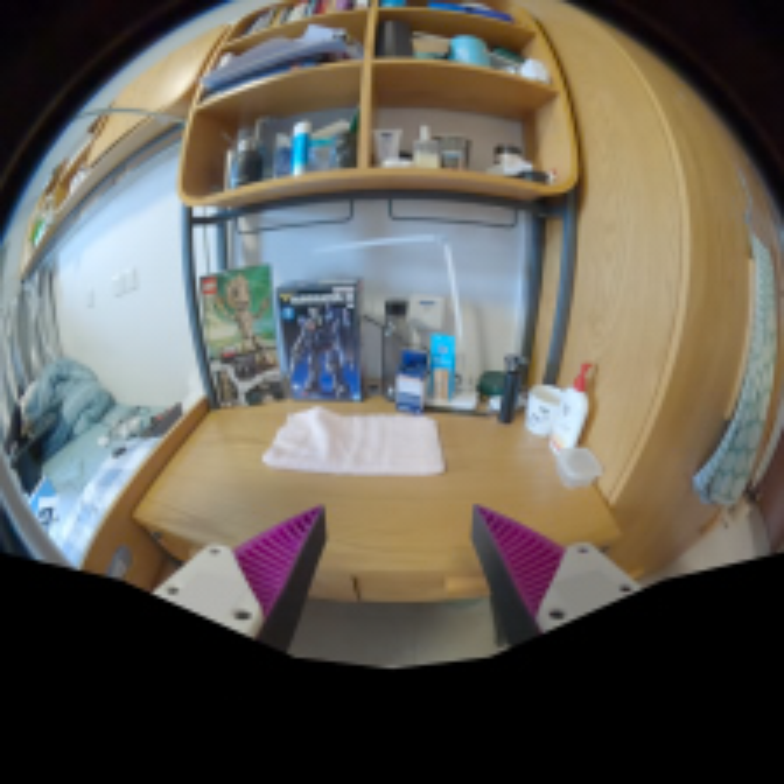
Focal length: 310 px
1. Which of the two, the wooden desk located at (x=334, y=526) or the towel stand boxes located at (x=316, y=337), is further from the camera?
the towel stand boxes
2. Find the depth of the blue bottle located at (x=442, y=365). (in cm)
71.7 cm
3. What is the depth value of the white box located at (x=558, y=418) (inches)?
22.7 in
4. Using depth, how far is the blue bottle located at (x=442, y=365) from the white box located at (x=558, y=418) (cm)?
29.4 cm
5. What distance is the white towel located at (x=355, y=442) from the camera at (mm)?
624 mm
